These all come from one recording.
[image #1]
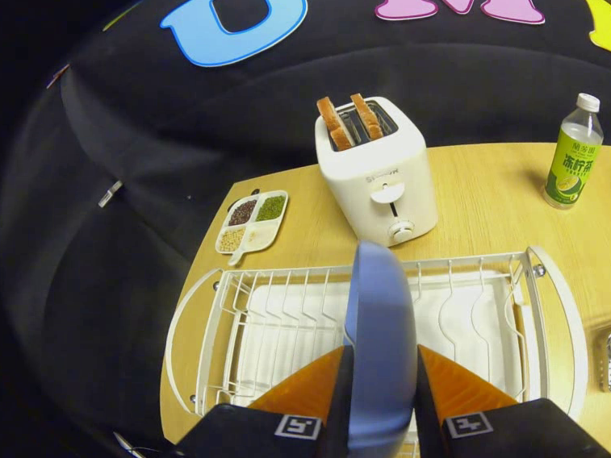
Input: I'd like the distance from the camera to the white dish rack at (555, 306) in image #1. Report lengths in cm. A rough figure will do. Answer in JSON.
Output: {"estimate_cm": 19}
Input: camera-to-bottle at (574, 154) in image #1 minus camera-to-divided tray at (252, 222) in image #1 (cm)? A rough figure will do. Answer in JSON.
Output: {"estimate_cm": -34}
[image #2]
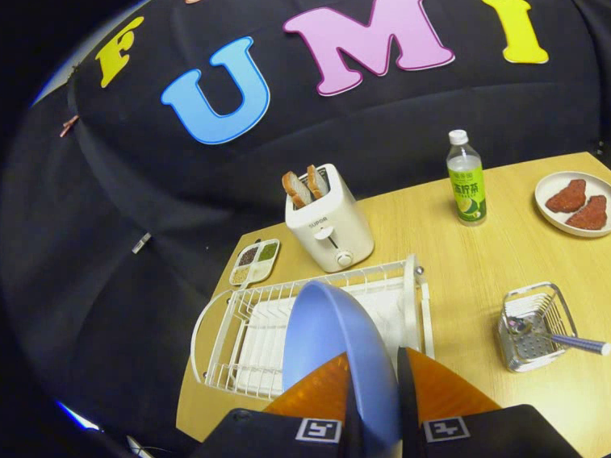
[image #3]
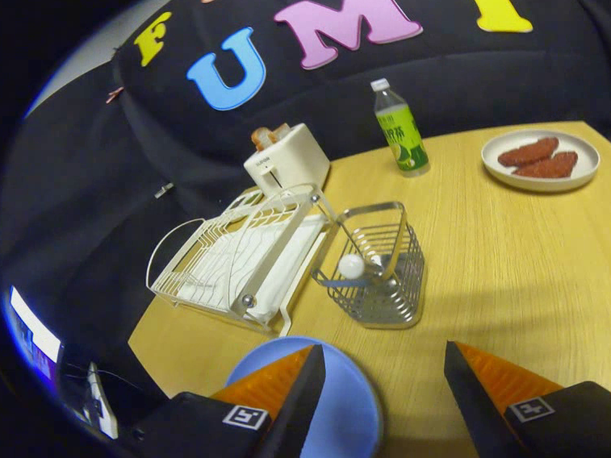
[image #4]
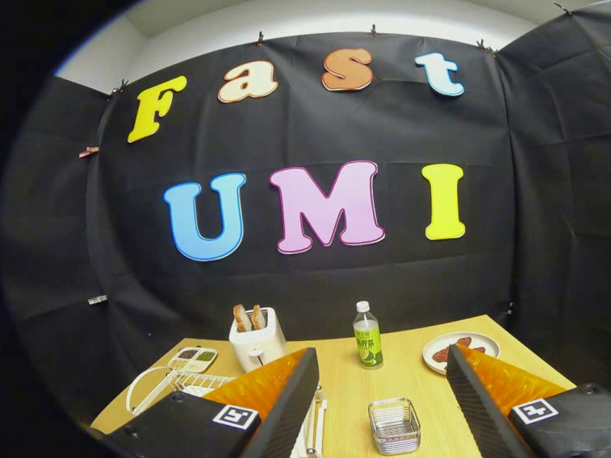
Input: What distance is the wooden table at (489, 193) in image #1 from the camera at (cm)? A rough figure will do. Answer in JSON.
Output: {"estimate_cm": 35}
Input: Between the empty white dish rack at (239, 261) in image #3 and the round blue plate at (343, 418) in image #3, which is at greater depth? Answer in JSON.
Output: {"estimate": "empty white dish rack"}
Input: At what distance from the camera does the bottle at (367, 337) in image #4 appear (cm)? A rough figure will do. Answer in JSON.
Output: {"estimate_cm": 55}
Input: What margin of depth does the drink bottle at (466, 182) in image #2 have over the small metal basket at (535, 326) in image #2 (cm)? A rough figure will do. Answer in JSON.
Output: {"estimate_cm": 16}
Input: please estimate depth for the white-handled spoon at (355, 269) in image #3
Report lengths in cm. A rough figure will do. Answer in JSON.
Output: {"estimate_cm": 23}
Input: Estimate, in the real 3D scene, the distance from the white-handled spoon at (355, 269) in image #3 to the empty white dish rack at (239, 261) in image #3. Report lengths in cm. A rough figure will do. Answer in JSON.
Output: {"estimate_cm": 35}
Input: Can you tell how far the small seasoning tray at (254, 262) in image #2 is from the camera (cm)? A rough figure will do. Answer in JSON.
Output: {"estimate_cm": 71}
